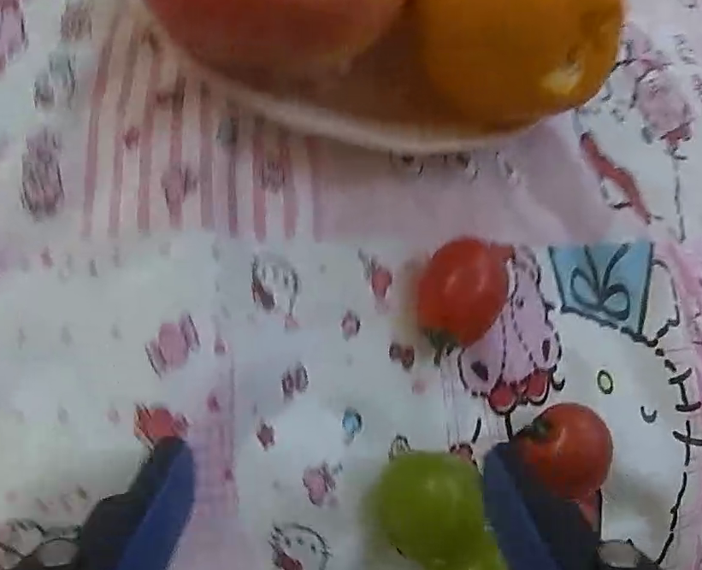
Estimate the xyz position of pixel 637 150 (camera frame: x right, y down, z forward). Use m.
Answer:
(0.143, -0.068, 0.230)

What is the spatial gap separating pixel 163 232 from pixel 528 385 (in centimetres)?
13.4

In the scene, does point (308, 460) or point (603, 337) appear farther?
point (603, 337)

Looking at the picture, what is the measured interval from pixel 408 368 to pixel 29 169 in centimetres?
14.0

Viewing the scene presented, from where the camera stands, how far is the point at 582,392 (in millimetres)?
183

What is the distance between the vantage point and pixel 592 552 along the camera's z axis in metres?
0.074

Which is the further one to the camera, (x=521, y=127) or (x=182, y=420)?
(x=521, y=127)

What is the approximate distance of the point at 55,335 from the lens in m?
0.135

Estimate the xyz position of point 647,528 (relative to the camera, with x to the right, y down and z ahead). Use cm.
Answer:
(12.0, 9.6, 17.0)

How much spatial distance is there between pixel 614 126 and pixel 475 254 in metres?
0.131

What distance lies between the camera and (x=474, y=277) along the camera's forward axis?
0.529 ft

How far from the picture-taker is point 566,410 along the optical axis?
161mm

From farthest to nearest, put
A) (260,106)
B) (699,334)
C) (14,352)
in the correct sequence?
(699,334), (260,106), (14,352)

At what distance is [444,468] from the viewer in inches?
5.47

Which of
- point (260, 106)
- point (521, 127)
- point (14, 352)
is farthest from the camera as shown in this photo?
point (521, 127)

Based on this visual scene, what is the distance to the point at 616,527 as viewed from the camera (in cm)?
16.9

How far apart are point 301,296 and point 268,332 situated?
0.016m

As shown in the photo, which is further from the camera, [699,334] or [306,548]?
[699,334]

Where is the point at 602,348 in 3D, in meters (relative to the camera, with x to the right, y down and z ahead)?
(0.099, 0.024, 0.190)

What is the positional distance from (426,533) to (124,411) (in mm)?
91

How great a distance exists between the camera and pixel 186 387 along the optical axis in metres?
0.143

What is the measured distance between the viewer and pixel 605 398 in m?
0.184

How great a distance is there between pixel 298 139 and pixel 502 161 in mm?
82
